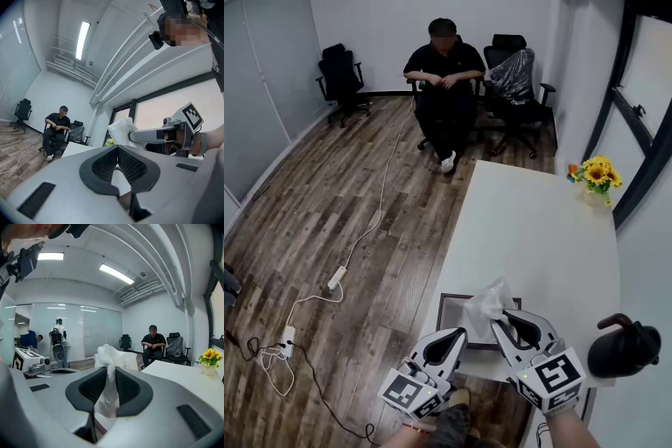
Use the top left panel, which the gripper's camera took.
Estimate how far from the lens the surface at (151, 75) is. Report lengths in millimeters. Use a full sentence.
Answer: The surface at (151, 75) lies at roughly 778 mm from the camera.
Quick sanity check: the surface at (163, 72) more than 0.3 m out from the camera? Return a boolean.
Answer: True
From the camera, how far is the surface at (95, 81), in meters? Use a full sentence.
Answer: Seen from the camera, the surface at (95, 81) lies at a depth of 2.907 m.
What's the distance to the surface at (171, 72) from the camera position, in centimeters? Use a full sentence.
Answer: The distance between the lens and the surface at (171, 72) is 56.0 cm.
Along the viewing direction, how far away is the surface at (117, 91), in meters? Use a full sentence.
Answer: In camera coordinates, the surface at (117, 91) has a depth of 1.710 m.
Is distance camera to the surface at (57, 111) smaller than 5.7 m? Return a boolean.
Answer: True
